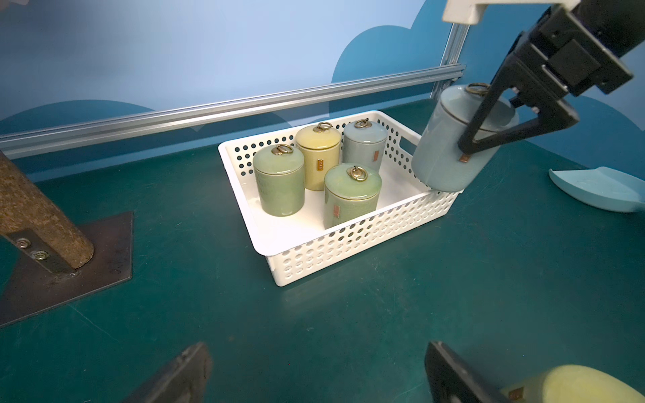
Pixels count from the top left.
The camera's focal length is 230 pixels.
[request] In terms of horizontal position, is the gripper to the right of the pale blue tea canister @ (440, 153)?
[reply] Nope
[request] In screen terms, is the basket @ (349, 240) up or down from the pale blue tea canister @ (440, 153)?
[reply] Down
[request] Can you say whether the basket @ (349, 240) must move left to come in line with the gripper, which is not moving?
[reply] Yep
